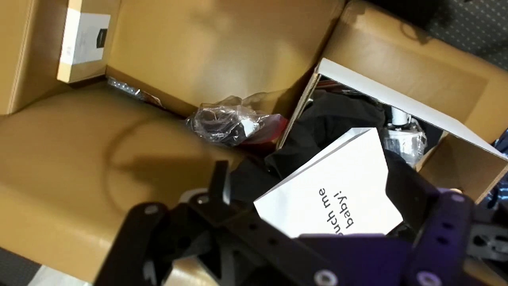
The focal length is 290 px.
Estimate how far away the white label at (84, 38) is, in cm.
72.5
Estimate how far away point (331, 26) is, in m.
0.780
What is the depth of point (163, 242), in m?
0.105
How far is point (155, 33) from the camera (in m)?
0.805
